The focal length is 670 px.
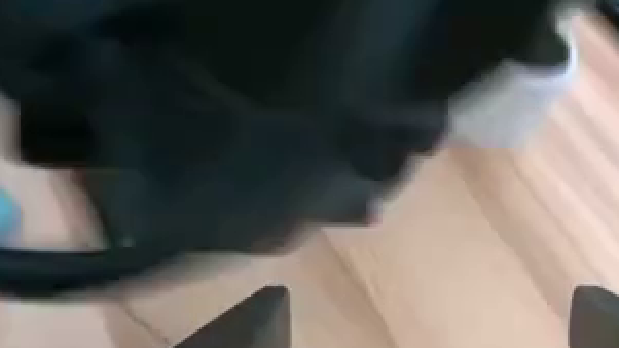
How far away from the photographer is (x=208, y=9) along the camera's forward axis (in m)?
0.095

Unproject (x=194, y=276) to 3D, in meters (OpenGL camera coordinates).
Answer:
(-0.064, -0.058, -0.385)

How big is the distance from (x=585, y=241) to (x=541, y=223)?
3.4 centimetres

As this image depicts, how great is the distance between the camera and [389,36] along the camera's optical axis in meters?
0.096

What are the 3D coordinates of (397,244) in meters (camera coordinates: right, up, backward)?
(0.057, -0.045, -0.426)

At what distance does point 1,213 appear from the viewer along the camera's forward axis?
0.380m

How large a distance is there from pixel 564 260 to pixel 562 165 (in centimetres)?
9.0

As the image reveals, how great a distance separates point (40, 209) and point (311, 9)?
34.0 cm

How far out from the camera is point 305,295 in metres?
0.392

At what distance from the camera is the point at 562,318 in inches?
16.34

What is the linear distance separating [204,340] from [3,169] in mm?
361

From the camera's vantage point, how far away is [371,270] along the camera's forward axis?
41.0 cm

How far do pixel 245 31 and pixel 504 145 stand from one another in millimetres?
422

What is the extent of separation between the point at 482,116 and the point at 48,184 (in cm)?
28.6

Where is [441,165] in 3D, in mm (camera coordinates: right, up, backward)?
(96, 6, -476)

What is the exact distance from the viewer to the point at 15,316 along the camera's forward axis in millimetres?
354

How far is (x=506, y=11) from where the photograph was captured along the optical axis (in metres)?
0.102

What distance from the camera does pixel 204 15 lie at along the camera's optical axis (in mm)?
95
